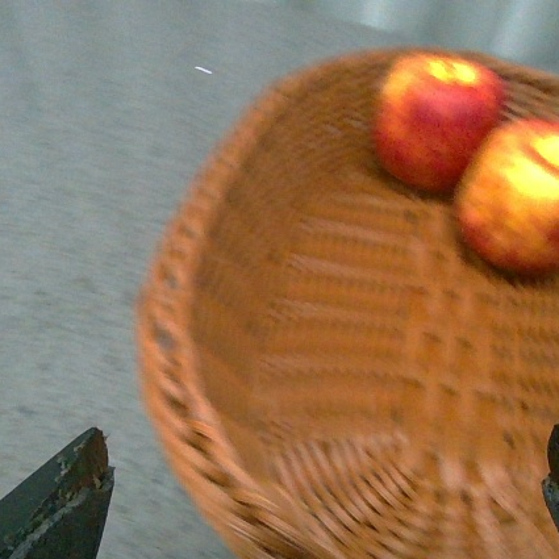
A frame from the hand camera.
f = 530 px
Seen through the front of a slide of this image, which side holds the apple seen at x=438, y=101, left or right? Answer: right
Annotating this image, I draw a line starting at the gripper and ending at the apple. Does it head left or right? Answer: right
